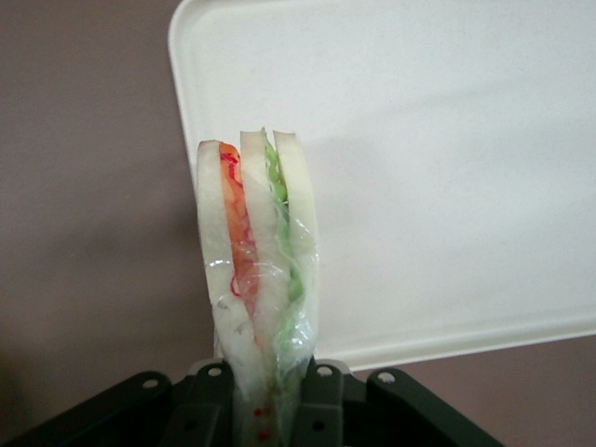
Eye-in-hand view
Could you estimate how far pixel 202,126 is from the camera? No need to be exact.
238 mm
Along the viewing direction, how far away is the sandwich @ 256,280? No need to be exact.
134 mm
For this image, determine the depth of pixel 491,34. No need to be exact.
239 mm
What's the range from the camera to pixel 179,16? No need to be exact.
219 mm
